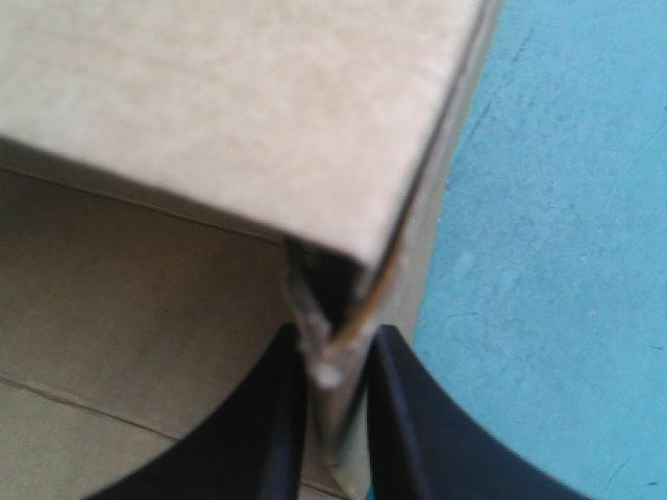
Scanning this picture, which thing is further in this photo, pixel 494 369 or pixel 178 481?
pixel 494 369

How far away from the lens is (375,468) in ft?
0.345

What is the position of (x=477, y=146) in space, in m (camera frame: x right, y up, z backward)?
(0.074, 0.041, -0.263)

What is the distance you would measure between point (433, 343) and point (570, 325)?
0.062m

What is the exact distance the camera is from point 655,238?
9.48 inches

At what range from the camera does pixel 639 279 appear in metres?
0.236

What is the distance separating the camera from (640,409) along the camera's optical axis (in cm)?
22.0

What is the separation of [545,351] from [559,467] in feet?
0.152

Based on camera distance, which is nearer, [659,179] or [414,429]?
[414,429]

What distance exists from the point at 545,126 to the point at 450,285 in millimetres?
97

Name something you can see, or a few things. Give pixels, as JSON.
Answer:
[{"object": "box floor", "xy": [134, 343]}]

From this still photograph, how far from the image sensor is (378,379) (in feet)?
0.324

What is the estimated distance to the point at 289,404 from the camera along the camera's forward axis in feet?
0.280

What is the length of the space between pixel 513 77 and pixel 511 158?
1.85 inches

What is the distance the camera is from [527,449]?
217 mm

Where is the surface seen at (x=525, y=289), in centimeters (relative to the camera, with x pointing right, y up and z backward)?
(8.9, -2.9, -23.9)

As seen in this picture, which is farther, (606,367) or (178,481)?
(606,367)

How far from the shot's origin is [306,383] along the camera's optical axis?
10.8 centimetres
